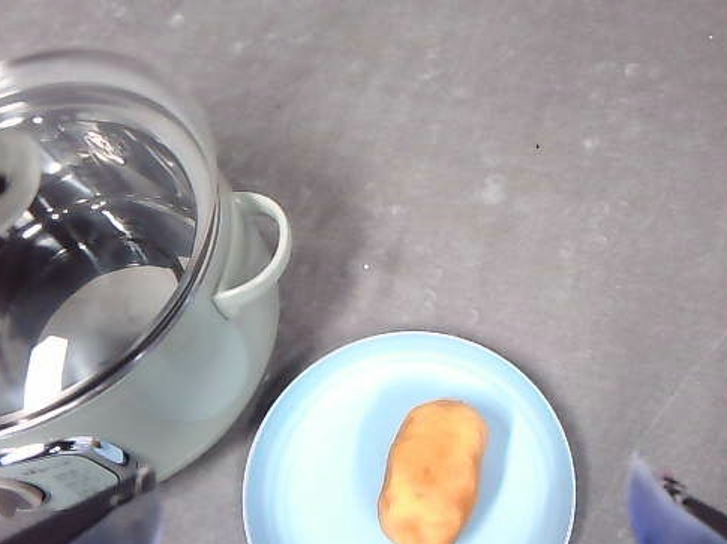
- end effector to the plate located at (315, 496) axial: 25 cm
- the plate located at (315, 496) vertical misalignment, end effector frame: 16 cm down
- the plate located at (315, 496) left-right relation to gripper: left
